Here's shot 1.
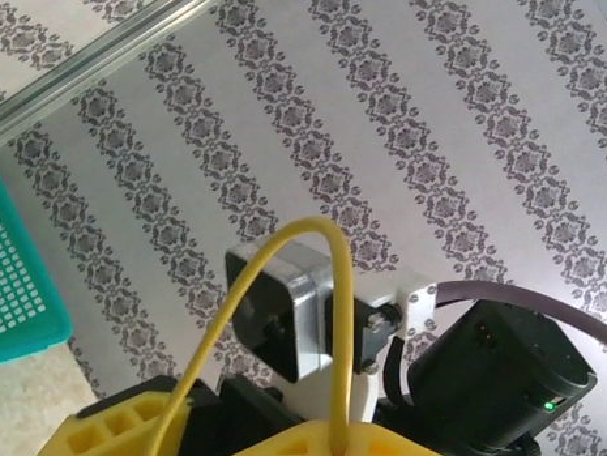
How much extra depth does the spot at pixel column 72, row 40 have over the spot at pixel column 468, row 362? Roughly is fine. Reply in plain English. Looks like 23 inches.
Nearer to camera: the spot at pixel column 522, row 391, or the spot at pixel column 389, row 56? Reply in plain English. the spot at pixel column 522, row 391
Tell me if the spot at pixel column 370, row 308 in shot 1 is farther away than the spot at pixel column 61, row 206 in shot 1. No.
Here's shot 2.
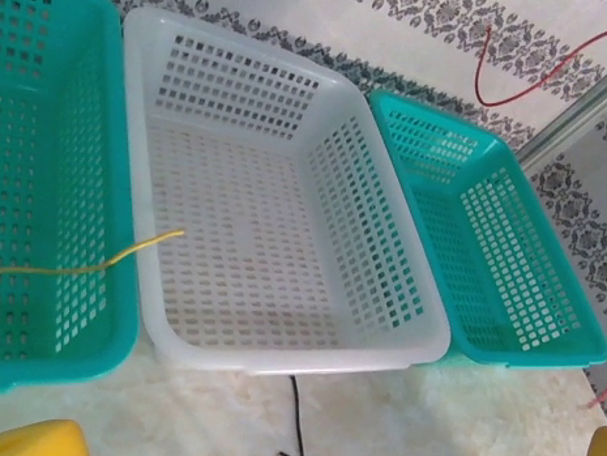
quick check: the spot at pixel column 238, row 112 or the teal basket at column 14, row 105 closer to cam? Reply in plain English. It looks like the teal basket at column 14, row 105 is nearer.
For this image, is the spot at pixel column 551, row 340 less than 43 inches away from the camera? Yes.
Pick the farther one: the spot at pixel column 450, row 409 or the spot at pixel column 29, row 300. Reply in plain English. The spot at pixel column 450, row 409 is deeper.
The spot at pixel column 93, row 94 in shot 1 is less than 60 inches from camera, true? Yes.
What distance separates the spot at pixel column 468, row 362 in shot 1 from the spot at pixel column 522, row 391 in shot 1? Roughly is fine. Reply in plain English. Looks like 1 inch.
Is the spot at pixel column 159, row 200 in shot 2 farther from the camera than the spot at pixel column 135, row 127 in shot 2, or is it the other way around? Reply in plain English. The spot at pixel column 159, row 200 in shot 2, I'd say.
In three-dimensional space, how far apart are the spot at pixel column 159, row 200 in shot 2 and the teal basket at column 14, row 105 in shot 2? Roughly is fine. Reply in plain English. I get 6 inches.
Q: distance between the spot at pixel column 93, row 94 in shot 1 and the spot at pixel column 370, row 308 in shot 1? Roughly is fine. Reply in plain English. Just about 32 inches.
